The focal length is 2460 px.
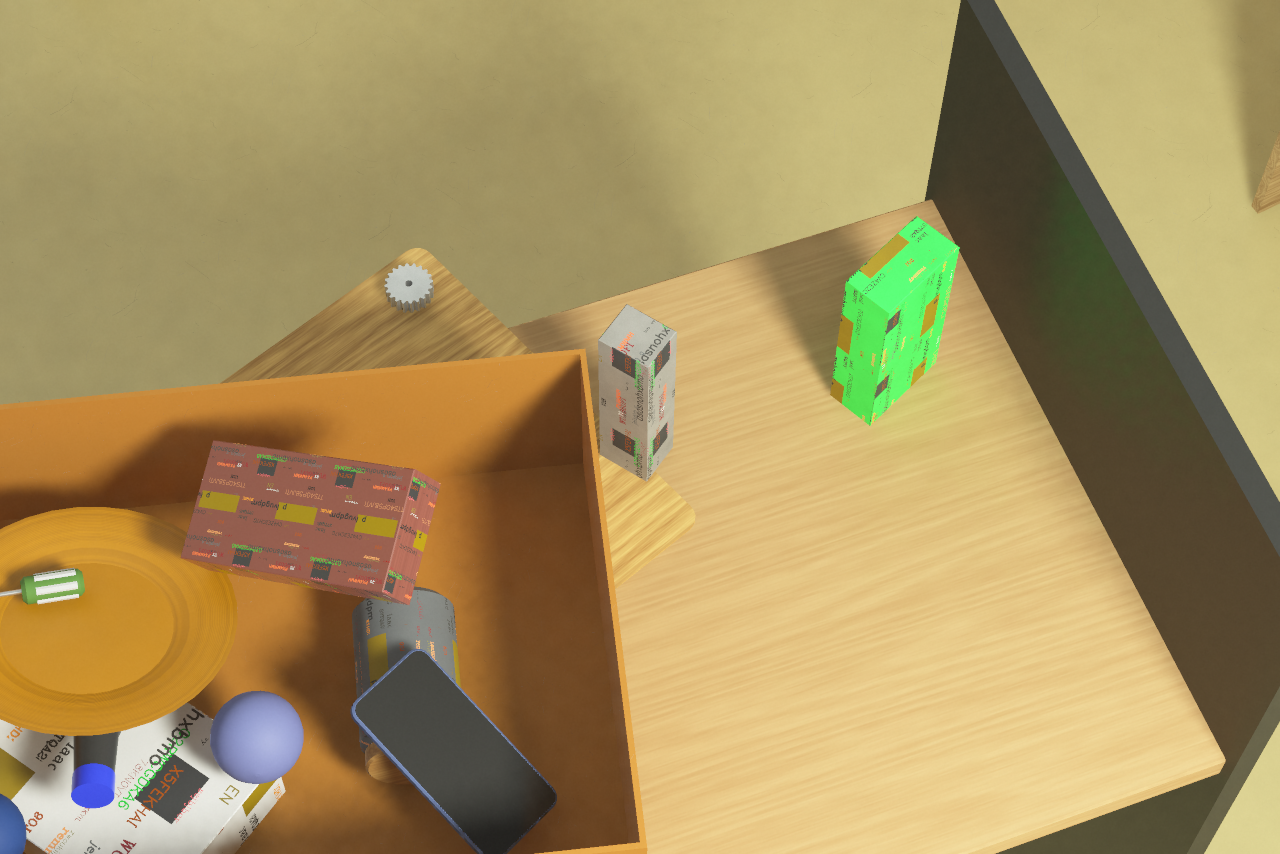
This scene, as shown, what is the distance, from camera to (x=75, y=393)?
9.533 ft

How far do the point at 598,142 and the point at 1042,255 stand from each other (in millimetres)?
1244

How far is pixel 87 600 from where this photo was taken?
1812 mm

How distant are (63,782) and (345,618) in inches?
10.08

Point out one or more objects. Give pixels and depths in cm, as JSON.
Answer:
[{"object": "gear", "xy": [409, 288], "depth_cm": 207.2}, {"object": "ball", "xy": [256, 737], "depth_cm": 174.8}]

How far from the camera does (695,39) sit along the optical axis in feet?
10.435

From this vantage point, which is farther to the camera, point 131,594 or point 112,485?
point 112,485

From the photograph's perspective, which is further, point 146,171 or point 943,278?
point 146,171

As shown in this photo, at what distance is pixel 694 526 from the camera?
197.9cm

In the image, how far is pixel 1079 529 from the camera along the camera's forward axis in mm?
1980

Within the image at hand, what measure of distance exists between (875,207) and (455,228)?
1.706 ft

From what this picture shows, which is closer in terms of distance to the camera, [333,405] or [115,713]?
[115,713]

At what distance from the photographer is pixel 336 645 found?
191.8 centimetres

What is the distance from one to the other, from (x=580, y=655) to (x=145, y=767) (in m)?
0.343

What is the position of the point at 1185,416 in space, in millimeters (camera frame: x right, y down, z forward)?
(389, -7, 1755)

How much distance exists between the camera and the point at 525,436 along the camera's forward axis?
195.4 centimetres

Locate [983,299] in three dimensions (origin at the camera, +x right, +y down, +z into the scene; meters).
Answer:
(0.292, -0.108, 2.091)

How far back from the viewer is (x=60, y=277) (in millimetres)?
2989
